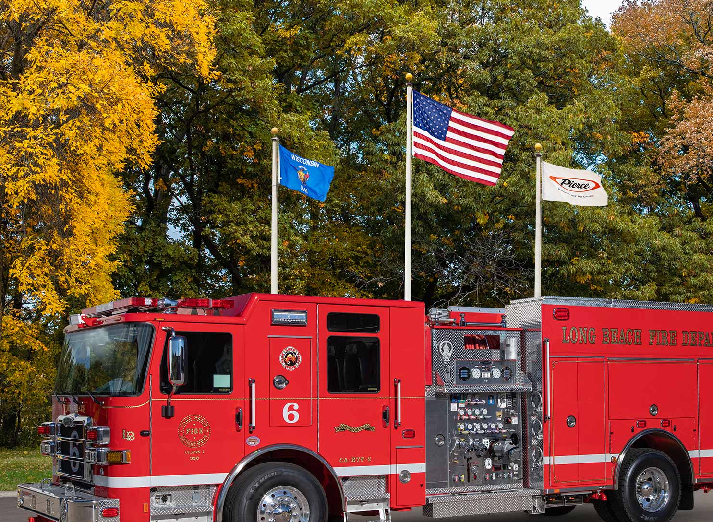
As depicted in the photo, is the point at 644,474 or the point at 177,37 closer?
the point at 644,474

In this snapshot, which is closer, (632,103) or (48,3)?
(48,3)

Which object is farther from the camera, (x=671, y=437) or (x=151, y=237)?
(x=151, y=237)

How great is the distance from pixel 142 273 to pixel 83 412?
63.0ft

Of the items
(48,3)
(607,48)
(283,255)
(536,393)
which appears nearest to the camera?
(536,393)

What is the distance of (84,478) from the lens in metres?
9.62

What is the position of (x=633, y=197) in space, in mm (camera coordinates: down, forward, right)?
(-2292, 34270, 10053)

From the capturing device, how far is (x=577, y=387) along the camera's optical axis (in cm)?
1167

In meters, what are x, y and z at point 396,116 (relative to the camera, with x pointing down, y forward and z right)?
(-4.96, 32.93, 1.38)

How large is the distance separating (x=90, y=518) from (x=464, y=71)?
22671 millimetres

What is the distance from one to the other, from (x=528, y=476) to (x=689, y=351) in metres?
3.06

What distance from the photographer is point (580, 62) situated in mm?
31243

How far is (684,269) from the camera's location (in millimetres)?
30799

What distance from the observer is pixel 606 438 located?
11.8m

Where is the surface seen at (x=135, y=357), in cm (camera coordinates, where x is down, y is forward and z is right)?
(95, 950, -217)

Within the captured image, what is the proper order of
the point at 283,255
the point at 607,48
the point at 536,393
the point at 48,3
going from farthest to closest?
1. the point at 607,48
2. the point at 283,255
3. the point at 48,3
4. the point at 536,393

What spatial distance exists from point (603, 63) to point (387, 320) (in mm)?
29812

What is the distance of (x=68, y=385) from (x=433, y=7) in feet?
79.0

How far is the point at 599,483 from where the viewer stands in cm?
1166

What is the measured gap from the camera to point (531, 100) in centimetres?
2848

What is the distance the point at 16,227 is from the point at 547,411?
1655cm

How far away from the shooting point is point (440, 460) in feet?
35.9

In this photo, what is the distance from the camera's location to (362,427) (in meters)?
10.4
